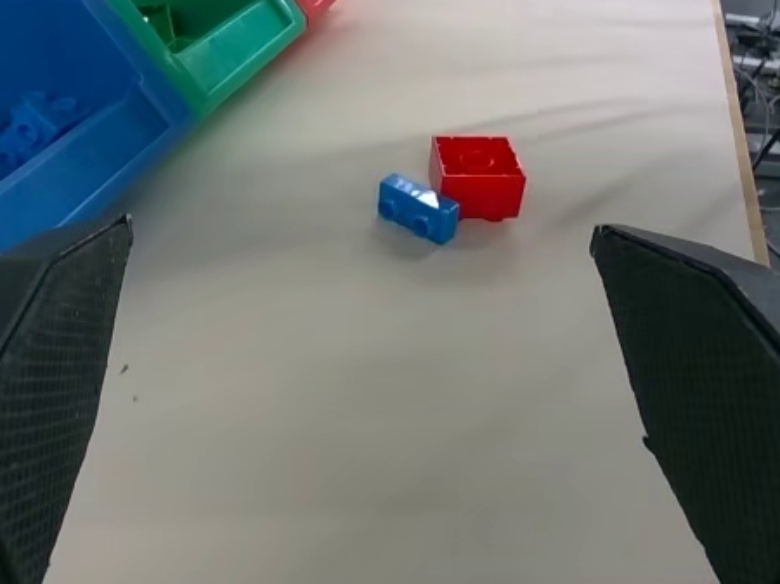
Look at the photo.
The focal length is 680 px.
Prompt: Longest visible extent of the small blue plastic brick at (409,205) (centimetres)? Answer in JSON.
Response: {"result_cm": 3.1}

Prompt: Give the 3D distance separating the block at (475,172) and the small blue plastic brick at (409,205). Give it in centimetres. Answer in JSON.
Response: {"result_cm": 3.1}

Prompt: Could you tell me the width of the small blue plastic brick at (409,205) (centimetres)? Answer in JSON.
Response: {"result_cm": 1.7}

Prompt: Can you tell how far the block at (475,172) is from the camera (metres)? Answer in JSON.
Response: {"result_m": 0.260}

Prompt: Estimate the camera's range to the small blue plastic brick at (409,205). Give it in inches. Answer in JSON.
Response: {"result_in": 9.9}

